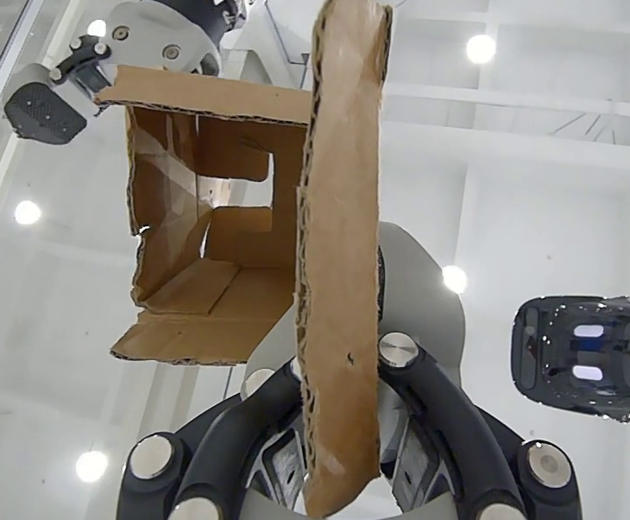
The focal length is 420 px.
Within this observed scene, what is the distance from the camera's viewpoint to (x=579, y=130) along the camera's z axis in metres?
3.47

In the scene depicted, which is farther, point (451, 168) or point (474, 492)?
point (451, 168)

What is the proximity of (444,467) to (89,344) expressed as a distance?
4537mm

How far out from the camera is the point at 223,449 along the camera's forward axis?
78mm

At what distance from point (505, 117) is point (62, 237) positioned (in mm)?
4340

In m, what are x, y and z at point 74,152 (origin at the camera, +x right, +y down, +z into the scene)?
(-2.420, -1.069, 4.354)

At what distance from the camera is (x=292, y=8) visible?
9.781ft

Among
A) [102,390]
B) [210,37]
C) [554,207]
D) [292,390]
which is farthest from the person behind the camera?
[102,390]

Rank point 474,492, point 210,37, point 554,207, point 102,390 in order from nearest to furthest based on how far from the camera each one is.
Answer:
point 474,492
point 210,37
point 554,207
point 102,390

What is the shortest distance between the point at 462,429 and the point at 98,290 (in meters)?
4.52

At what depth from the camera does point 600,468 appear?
9.660 ft

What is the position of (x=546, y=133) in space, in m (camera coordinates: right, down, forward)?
(2.069, -1.155, 3.513)

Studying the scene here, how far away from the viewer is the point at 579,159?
337.9 cm

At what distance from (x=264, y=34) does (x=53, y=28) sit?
207.6cm

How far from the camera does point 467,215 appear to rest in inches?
139.80

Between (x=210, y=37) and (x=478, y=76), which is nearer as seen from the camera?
(x=210, y=37)

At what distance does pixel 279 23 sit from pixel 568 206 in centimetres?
286.0

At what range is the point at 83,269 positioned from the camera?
4.16 m

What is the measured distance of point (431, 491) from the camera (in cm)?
8.2

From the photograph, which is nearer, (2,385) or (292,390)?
(292,390)

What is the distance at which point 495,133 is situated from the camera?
3557mm

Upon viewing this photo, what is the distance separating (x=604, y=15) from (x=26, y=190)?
5.92 m

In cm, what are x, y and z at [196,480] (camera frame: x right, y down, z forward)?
(-2.0, 3.7, 7.3)
